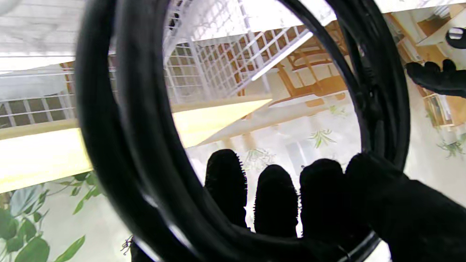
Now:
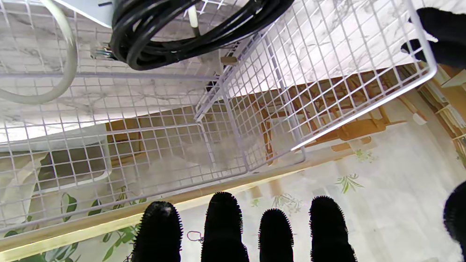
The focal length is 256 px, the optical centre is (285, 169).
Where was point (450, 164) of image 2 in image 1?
[419, 122]
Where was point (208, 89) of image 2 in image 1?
[170, 29]
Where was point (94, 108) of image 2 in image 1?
[45, 43]
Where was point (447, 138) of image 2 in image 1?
[418, 96]
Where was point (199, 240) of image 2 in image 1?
hidden
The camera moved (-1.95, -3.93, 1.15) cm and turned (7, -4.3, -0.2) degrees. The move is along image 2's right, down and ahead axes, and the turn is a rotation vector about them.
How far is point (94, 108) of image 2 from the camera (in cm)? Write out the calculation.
Match in image 1: (45, 43)
Lens distortion: too large to triangulate
Depth by eye ≈ 37.9 cm
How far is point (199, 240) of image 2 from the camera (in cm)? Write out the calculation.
Match in image 1: hidden, so can't triangulate
Depth by eye ≈ 63.2 cm
